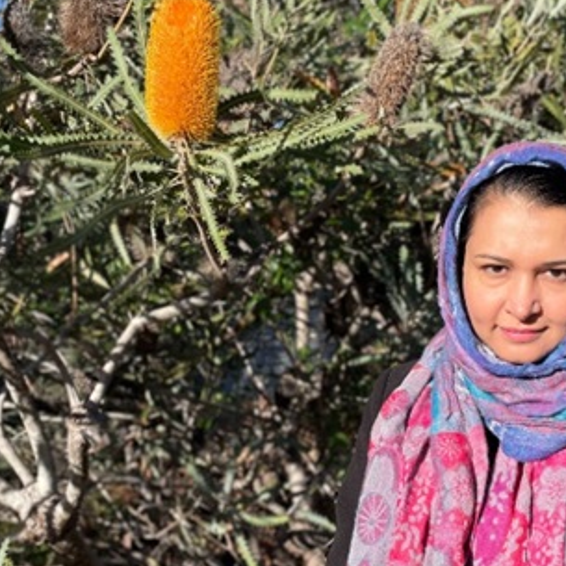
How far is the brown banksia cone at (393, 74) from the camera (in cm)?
162.4
